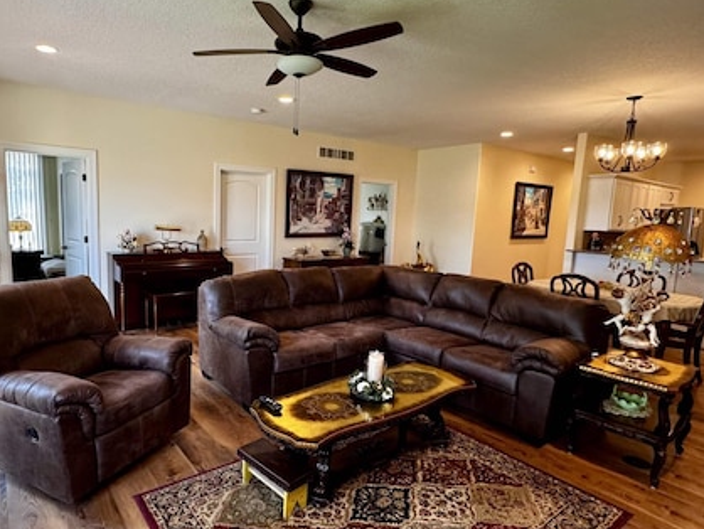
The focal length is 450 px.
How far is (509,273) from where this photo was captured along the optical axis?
834cm

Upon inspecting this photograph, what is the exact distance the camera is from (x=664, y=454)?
2.74m

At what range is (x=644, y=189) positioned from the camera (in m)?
7.54

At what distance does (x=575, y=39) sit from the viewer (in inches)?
127

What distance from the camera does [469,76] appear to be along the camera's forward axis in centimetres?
402

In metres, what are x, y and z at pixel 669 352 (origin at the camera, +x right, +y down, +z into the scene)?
(3.40, 0.98, 5.45)

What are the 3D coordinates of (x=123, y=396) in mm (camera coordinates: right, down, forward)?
(-1210, 696, 2191)

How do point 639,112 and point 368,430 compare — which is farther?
point 639,112

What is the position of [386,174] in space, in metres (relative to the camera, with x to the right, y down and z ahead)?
(0.51, -1.53, 7.80)

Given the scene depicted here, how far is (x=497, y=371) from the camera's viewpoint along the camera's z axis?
3.24 meters

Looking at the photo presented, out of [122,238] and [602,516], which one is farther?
[122,238]

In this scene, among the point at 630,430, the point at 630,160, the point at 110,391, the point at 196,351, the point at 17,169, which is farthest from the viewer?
the point at 17,169

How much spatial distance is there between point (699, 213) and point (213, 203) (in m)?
7.60

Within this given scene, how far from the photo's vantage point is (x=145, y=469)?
2.35 metres

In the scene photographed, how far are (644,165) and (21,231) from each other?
748 centimetres

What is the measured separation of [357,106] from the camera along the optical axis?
16.7 ft

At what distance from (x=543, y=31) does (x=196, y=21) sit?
2221 millimetres

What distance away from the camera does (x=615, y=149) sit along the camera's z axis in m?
5.23

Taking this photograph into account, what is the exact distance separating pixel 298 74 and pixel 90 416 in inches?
87.0

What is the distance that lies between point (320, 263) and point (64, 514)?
5041mm

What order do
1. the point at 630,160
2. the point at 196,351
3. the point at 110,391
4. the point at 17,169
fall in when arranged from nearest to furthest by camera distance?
the point at 110,391 < the point at 196,351 < the point at 630,160 < the point at 17,169

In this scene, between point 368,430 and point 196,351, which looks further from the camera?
point 196,351

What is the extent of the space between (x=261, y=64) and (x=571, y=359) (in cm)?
317
